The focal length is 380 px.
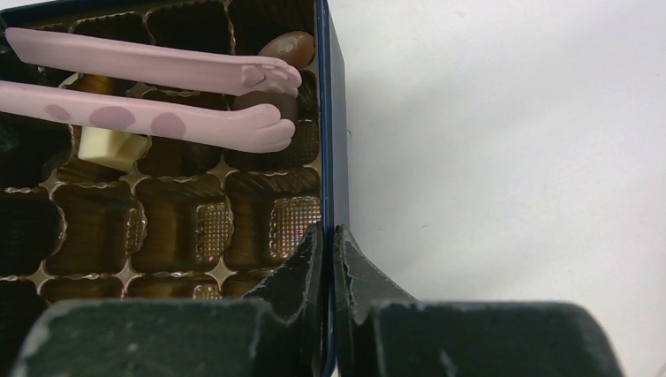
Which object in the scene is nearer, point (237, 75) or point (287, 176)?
point (237, 75)

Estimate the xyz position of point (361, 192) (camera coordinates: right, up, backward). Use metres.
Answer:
(0.020, -0.003, -0.265)

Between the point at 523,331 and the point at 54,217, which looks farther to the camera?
the point at 54,217

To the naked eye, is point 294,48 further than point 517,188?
No

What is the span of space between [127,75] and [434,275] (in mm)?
217

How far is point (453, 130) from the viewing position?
0.279 metres

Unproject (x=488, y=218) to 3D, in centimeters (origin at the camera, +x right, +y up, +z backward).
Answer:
(11.3, -2.2, -27.5)

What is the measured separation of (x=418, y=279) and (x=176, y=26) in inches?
8.33

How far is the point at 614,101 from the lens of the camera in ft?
0.979

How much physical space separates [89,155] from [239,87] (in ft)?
0.309

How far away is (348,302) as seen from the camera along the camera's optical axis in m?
0.075

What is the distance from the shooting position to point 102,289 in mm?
193

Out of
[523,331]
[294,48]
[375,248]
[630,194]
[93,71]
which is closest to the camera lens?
[523,331]

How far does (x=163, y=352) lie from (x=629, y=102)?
1.232ft

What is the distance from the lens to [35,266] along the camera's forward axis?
7.56 inches

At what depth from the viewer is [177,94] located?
0.178 metres

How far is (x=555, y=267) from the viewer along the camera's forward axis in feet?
0.908

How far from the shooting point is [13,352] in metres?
0.182

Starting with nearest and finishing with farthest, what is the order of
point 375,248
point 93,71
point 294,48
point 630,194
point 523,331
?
1. point 523,331
2. point 93,71
3. point 294,48
4. point 375,248
5. point 630,194

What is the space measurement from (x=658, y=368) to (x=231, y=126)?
1.133 feet

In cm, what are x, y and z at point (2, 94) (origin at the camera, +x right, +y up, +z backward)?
(-10.7, 3.1, -12.3)

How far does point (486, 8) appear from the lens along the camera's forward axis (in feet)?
0.963

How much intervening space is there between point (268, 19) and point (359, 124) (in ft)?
0.344
